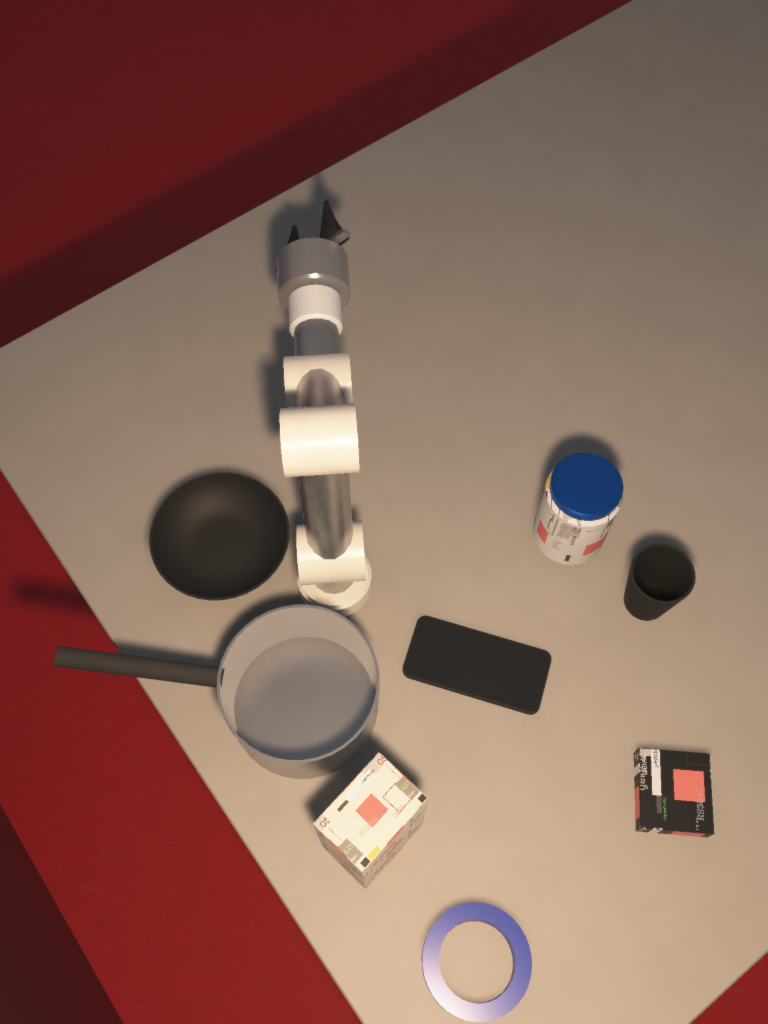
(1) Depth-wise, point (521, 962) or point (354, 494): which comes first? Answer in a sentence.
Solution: It looks like point (521, 962) is nearer.
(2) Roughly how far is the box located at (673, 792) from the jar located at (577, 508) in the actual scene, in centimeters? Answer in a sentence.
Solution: My estimate is 31.7 cm.
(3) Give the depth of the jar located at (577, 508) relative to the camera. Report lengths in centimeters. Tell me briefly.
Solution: Close to 109.1 cm.
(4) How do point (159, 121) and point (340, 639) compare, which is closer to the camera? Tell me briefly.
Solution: Point (340, 639), it seems.
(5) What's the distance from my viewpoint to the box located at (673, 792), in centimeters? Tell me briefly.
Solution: 106.5 cm.
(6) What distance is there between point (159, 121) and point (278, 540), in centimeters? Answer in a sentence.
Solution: That's roughly 175.7 cm.
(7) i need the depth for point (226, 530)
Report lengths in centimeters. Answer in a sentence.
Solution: Its depth is about 122.4 cm.
